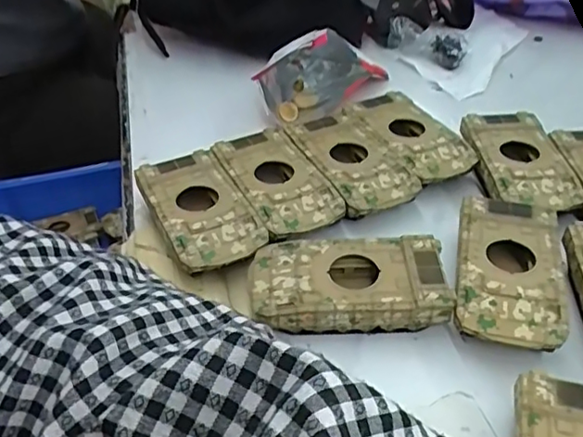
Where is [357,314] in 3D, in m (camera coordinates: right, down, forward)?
(0.031, 0.045, 0.267)

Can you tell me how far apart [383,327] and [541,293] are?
7.7 cm

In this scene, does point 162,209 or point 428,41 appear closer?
point 162,209

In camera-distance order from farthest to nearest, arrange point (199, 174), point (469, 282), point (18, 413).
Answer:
1. point (199, 174)
2. point (469, 282)
3. point (18, 413)

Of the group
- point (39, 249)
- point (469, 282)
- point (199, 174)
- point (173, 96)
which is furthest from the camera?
point (173, 96)

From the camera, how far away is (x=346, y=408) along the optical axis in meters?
0.153

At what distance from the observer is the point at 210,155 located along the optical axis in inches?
14.22

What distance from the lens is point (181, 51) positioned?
52.9cm

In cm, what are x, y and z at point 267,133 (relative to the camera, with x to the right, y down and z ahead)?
(-1.6, -5.6, 37.8)

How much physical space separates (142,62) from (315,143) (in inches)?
8.89

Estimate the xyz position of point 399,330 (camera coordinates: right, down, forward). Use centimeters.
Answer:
(5.4, 5.6, 28.2)

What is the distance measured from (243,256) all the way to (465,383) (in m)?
0.127

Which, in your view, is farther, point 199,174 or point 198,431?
point 199,174

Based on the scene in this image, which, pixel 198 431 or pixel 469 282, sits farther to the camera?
pixel 469 282

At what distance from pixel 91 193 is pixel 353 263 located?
1.537 feet

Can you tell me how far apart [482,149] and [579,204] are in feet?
0.221

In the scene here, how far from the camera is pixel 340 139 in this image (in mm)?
377

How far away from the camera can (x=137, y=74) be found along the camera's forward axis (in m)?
0.513

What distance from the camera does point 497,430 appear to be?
9.53 inches

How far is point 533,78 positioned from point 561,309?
0.292 m

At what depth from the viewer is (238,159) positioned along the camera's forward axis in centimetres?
36.0

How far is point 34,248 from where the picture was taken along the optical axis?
0.249 metres

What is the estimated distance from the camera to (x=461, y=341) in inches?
11.06
